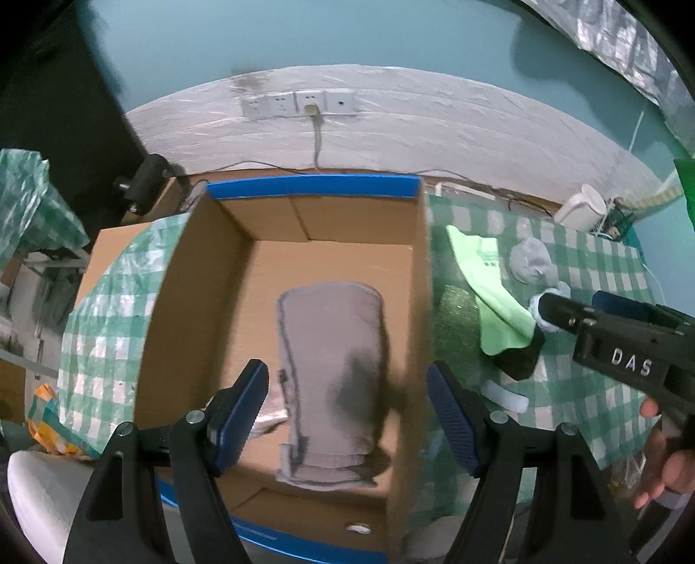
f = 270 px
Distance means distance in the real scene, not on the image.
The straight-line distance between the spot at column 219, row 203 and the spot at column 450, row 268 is 281 mm.
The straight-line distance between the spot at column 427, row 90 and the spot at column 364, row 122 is 208 mm.
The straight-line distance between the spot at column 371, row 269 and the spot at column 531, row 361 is 213 mm.
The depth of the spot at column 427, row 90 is 520 mm.
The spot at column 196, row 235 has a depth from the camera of 239 mm.
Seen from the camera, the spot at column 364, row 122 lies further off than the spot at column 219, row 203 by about 386 mm.
